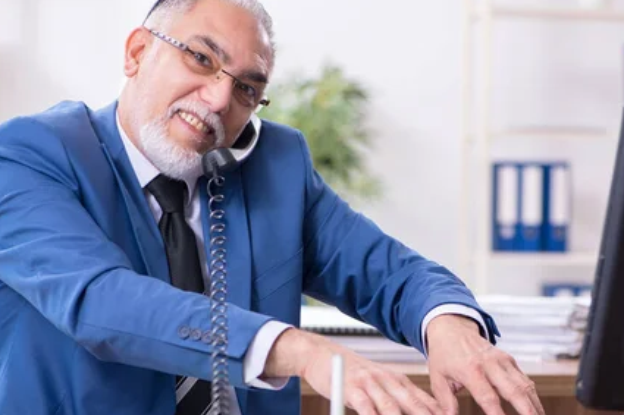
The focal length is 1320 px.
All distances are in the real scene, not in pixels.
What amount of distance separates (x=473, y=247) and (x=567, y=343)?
97.0 inches

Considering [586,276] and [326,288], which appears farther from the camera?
[586,276]

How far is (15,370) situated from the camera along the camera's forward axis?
192 cm

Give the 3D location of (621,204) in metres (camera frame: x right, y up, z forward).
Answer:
(0.31, 0.00, 1.33)

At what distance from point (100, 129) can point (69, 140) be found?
113 millimetres

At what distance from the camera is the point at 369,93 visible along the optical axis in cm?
497

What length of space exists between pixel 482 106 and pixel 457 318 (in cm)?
297

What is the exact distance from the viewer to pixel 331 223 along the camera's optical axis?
2279 mm

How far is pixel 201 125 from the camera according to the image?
209 centimetres

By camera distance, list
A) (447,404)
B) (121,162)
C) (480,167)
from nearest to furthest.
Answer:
(447,404) < (121,162) < (480,167)

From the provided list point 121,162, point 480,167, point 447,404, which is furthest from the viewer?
point 480,167

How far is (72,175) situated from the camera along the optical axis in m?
1.95

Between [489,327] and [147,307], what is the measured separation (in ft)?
1.84

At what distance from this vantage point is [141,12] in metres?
4.87

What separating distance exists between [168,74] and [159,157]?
16 centimetres

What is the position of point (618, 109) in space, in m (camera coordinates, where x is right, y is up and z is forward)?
(1.23, 0.39, 5.23)

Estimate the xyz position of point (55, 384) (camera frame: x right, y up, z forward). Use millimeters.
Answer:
(-372, -257, 1912)

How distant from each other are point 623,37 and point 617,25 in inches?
2.1

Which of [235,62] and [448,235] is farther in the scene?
[448,235]

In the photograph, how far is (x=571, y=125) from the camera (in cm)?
521

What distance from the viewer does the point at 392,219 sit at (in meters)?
5.05

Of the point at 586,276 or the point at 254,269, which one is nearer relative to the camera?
the point at 254,269

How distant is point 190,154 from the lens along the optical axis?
2049mm
